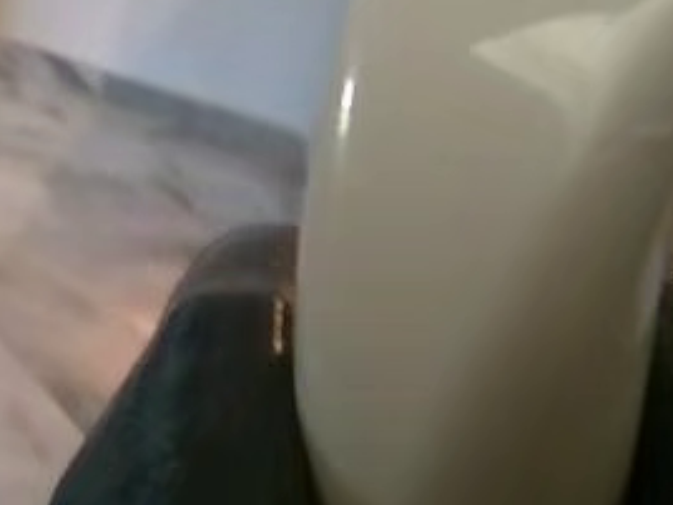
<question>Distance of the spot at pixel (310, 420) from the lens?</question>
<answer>approximately 0.061 m</answer>
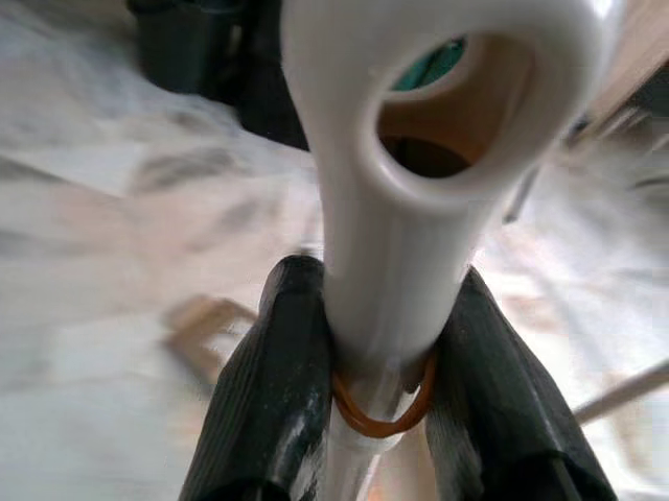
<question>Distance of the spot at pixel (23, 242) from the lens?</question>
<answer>approximately 0.807 m</answer>
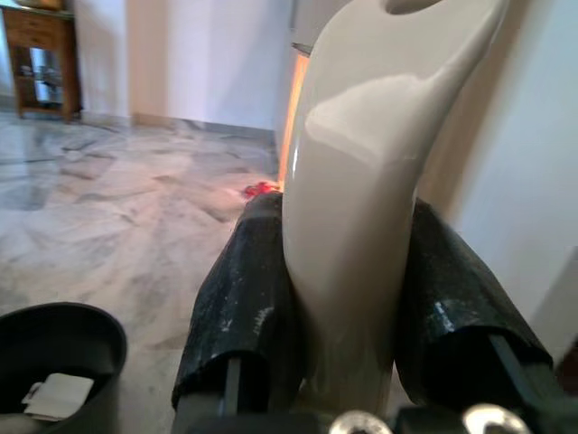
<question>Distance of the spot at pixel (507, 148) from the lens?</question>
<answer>approximately 0.981 m</answer>
